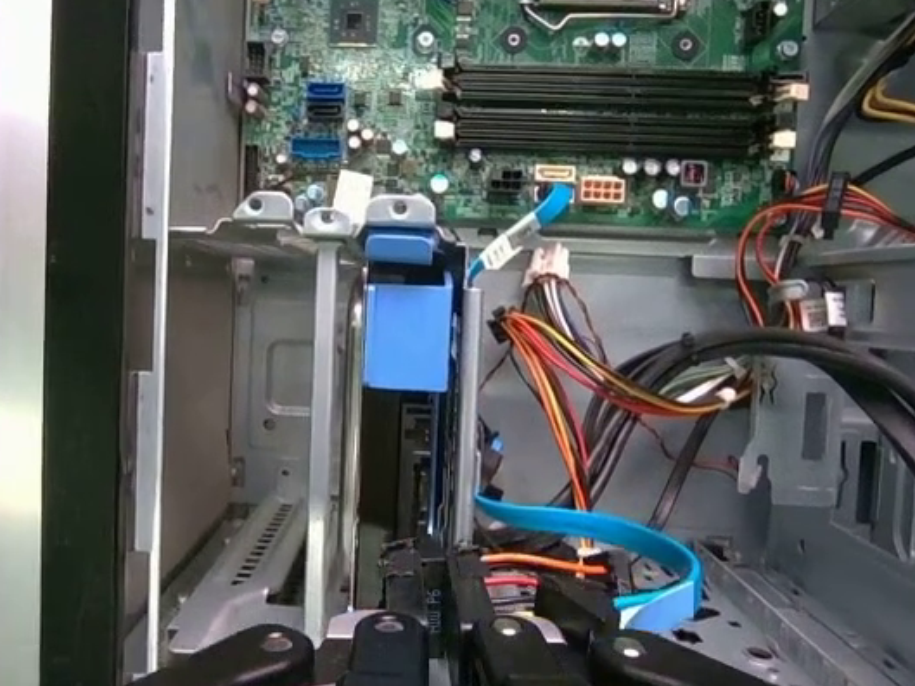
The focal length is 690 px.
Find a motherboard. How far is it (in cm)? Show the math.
Position in the image: (476, 54)
Edges: (246, 65), (798, 65)
Size in the image = 798 - 246 = 552 px
Physical size ≈ 24.4 cm
Depth = focal length · physical size / size in the image = 690 · 24.4 / 552 = 30.5 cm
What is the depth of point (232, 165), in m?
0.306
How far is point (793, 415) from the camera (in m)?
0.263
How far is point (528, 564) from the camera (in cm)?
17.6
